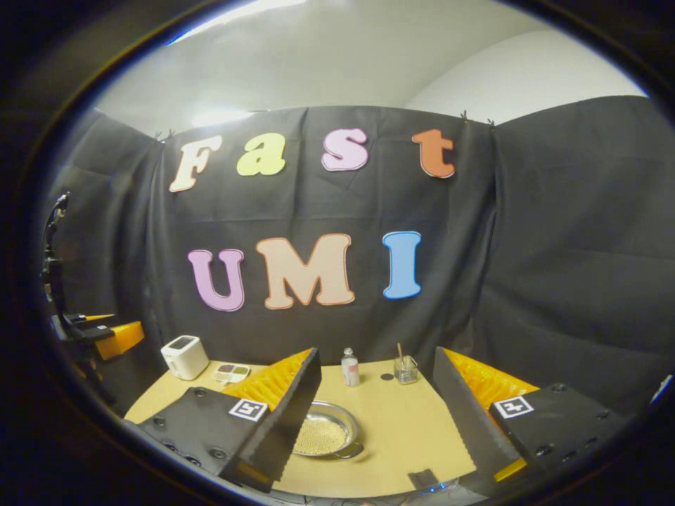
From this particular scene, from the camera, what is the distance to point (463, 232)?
924 mm

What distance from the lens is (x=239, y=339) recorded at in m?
0.888

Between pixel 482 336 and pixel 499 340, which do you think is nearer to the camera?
pixel 499 340

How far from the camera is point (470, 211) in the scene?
92.1 cm

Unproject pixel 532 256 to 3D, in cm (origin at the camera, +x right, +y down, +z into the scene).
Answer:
(78.3, 0.9, 66.6)

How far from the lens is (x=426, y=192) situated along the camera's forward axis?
94.0cm

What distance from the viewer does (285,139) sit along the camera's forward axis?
930 millimetres

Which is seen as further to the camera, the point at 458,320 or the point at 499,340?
the point at 458,320

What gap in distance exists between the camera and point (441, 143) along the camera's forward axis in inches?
36.24

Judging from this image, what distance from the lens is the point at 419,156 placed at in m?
0.937

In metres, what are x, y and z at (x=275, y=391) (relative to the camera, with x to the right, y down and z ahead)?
(-0.040, 0.088, 0.104)

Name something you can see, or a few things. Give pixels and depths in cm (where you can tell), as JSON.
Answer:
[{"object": "little bottle", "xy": [350, 367], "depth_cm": 72.9}, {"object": "stick", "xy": [400, 353], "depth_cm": 88.0}, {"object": "pot", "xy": [324, 433]}, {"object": "handle", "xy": [355, 451]}]

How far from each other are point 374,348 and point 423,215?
72.3 cm

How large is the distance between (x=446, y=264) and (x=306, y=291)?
0.629 metres

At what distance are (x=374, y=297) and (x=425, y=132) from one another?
94.7 cm

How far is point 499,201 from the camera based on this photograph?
2.879 feet

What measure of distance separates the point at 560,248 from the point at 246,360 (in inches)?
56.47
